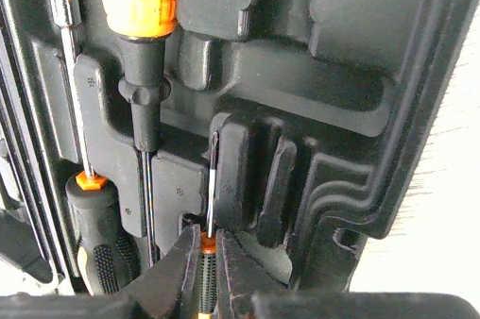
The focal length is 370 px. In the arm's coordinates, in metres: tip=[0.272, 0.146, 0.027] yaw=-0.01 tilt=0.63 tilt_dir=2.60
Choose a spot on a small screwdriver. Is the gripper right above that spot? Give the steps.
Small screwdriver: pixel (207, 301)
Spot straight below the gripper: (208, 234)
Offset right in the picture ~ 0.001 m
Offset up in the picture ~ -0.035 m
Picture right, in the arm's axes = (cos(yaw), sin(yaw)) = (cos(-0.01), sin(-0.01)) = (1.000, -0.010)
Picture up, in the arm's axes = (-sin(yaw), cos(yaw)) = (0.010, 1.000)
Move = offset right * picture right + offset up * picture up = 0.001 * (1.000, -0.010) + (-0.035) * (0.010, 1.000) = (0.001, -0.035) m
Goal = tip + move = (0.272, 0.146) + (0.001, -0.035) = (0.273, 0.111) m
Length of the move = sqrt(0.001**2 + (-0.035)**2) = 0.035 m
Lined up (within 0.02 m)? 0.035 >= 0.02, so no
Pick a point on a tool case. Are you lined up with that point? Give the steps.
Tool case: pixel (334, 155)
Spot straight below the gripper: (208, 234)
Offset right in the picture ~ 0.044 m
Offset up in the picture ~ 0.049 m
Picture right, in the arm's axes = (cos(yaw), sin(yaw)) = (cos(-0.01), sin(-0.01)) = (1.000, -0.010)
Picture up, in the arm's axes = (-sin(yaw), cos(yaw)) = (0.010, 1.000)
Move = offset right * picture right + offset up * picture up = 0.044 * (1.000, -0.010) + 0.049 * (0.010, 1.000) = (0.044, 0.049) m
Goal = tip + move = (0.272, 0.146) + (0.044, 0.049) = (0.316, 0.195) m
Length of the move = sqrt(0.044**2 + 0.049**2) = 0.066 m
Lined up (within 0.02 m)? 0.066 >= 0.02, so no
